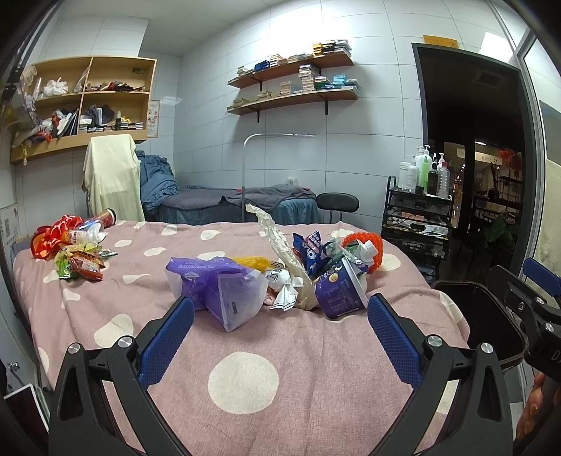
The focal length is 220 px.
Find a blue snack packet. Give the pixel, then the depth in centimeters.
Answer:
(309, 246), 33.9 centimeters

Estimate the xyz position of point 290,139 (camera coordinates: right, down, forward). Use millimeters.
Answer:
(76, -806, 1688)

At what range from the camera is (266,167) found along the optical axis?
188.9 centimetres

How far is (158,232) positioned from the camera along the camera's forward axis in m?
0.711

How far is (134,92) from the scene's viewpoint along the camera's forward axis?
1.300 metres

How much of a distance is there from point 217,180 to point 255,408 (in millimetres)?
2409

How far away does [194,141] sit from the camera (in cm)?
242.6

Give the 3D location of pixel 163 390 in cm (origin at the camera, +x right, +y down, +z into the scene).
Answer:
(-11.0, 14.5, 13.9)

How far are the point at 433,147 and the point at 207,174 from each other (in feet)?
13.244

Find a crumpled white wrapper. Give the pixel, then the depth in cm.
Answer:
[281, 242], 31.4 cm

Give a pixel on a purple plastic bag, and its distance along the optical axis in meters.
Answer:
[224, 291], 0.223 meters

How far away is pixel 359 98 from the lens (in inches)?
50.17

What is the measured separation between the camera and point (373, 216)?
146.0 centimetres

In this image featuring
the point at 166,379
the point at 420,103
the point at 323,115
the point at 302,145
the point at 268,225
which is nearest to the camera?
the point at 166,379

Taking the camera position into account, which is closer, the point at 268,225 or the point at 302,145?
the point at 268,225

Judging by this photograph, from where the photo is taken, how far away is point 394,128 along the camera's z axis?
47.63 inches

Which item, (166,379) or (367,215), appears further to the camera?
(367,215)

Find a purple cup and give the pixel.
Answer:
[338,293]

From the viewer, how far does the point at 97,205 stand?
3.599 feet

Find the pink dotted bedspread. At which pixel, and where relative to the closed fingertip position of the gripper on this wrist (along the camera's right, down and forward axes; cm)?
(245, 351), offset (-3.6, 8.3, 6.5)

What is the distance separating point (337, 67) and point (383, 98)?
460 mm

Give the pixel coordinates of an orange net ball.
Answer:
(379, 255)

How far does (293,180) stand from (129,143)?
4.726 feet
